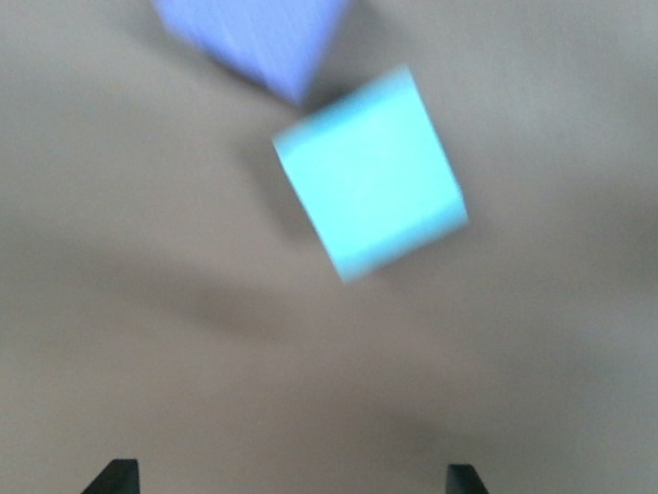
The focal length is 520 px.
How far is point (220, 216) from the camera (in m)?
0.277
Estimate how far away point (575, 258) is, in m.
0.289
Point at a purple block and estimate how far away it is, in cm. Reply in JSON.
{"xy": [266, 19], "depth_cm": 19.3}
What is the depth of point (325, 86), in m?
0.257
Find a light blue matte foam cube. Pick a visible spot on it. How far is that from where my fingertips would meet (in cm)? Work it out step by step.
Where the fingertips would meet: at (293, 489), depth ~ 16.4 cm
Light blue matte foam cube: at (365, 163), depth ~ 21.3 cm
Forward = object depth - fingertip depth = 21.3 - 16.4 = 4.9 cm
Right of the fingertips ~ 2.6 cm
Down from the fingertips ~ -11.5 cm
Distance = sqrt(forward**2 + right**2 + down**2) = sqrt(4.9**2 + 2.6**2 + (-11.5)**2) = 12.8 cm
